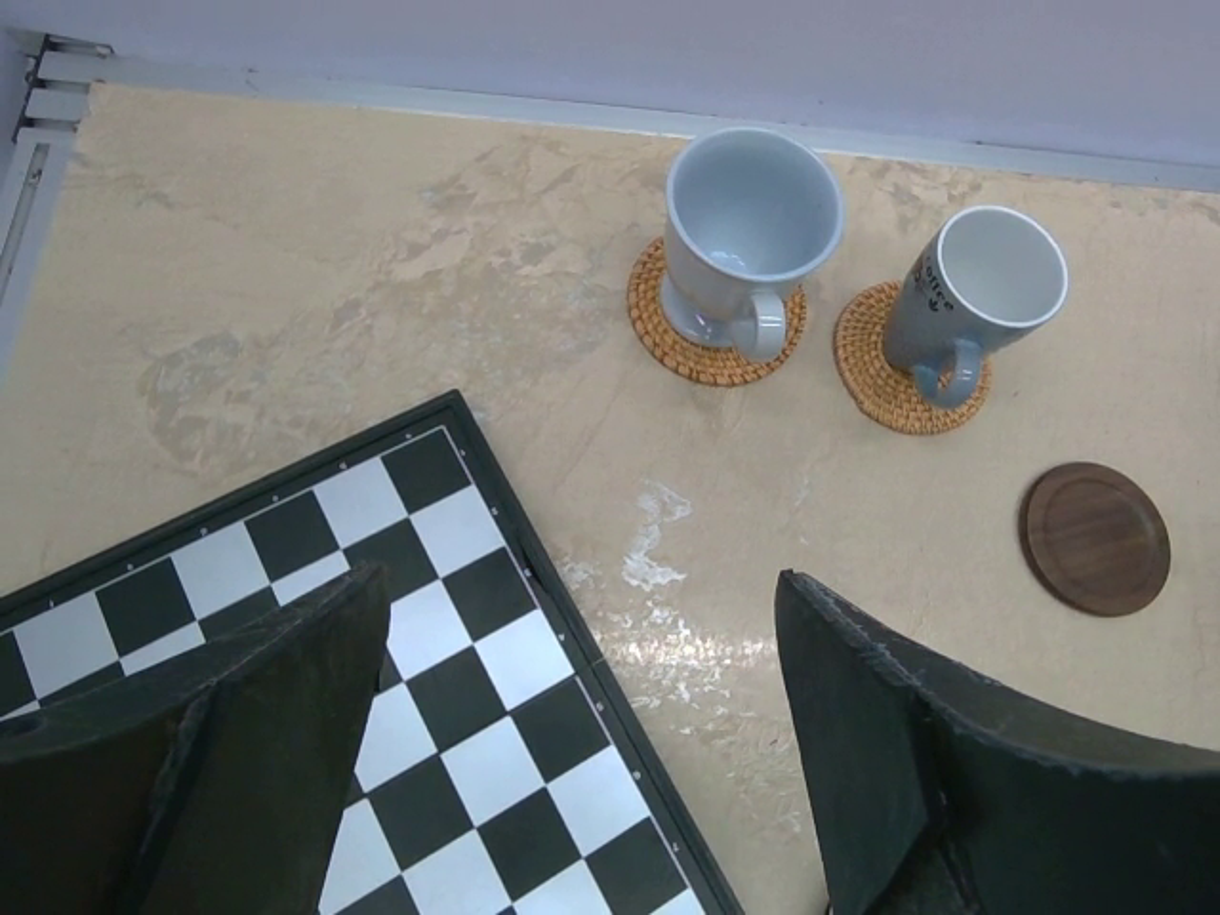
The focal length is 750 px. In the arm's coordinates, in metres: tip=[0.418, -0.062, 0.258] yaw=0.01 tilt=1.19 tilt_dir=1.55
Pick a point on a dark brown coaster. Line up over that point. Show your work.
Dark brown coaster: pixel (1095, 538)
Going straight down, the gripper lands at: (559, 669)
Error right in the image ≈ 0.304 m
Error up in the image ≈ 0.075 m
Image right, in the arm's axes = (cos(yaw), sin(yaw)) = (cos(0.01), sin(0.01)) = (1.000, 0.010)
Image up, in the arm's axes = (-sin(yaw), cos(yaw)) = (-0.010, 1.000)
Move = error right × image right + error up × image up = 0.304 × (1.000, 0.010) + 0.075 × (-0.010, 1.000) = (0.303, 0.078) m
Target = tip + move = (0.418, -0.062) + (0.303, 0.078) = (0.721, 0.016) m
Distance to move = √(0.303² + 0.078²) = 0.313 m
Lined up before moving (within 0.02 m)? 0.313 ≥ 0.02, so no
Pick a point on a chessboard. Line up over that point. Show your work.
Chessboard: pixel (515, 790)
Going straight down, the gripper lands at: (559, 669)
Error right in the image ≈ -0.019 m
Error up in the image ≈ -0.054 m
Image right, in the arm's axes = (cos(yaw), sin(yaw)) = (cos(0.01), sin(0.01)) = (1.000, 0.010)
Image up, in the arm's axes = (-sin(yaw), cos(yaw)) = (-0.010, 1.000)
Move = error right × image right + error up × image up = -0.019 × (1.000, 0.010) + (-0.054) × (-0.010, 1.000) = (-0.018, -0.054) m
Target = tip + move = (0.418, -0.062) + (-0.018, -0.054) = (0.400, -0.116) m
Distance to move = √((-0.018)² + (-0.054)²) = 0.057 m
Lined up before moving (within 0.02 m)? 0.057 ≥ 0.02, so no
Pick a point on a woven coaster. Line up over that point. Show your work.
Woven coaster: pixel (700, 363)
Going straight down, the gripper lands at: (559, 669)
Error right in the image ≈ 0.076 m
Error up in the image ≈ 0.171 m
Image right, in the arm's axes = (cos(yaw), sin(yaw)) = (cos(0.01), sin(0.01)) = (1.000, 0.010)
Image up, in the arm's axes = (-sin(yaw), cos(yaw)) = (-0.010, 1.000)
Move = error right × image right + error up × image up = 0.076 × (1.000, 0.010) + 0.171 × (-0.010, 1.000) = (0.074, 0.172) m
Target = tip + move = (0.418, -0.062) + (0.074, 0.172) = (0.492, 0.110) m
Distance to move = √(0.074² + 0.172²) = 0.187 m
Lined up before moving (within 0.02 m)? 0.187 ≥ 0.02, so no
